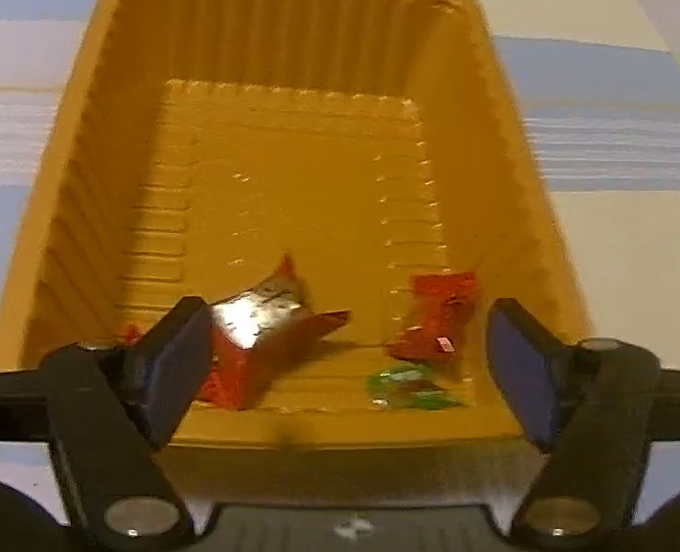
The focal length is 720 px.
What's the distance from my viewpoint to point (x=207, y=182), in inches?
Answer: 14.3 in
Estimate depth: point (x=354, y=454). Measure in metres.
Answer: 0.289 m
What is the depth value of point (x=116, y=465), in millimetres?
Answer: 75 mm
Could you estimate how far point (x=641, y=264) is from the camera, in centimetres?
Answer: 36.6 cm
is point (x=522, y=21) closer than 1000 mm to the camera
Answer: Yes
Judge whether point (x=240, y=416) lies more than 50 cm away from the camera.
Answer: No
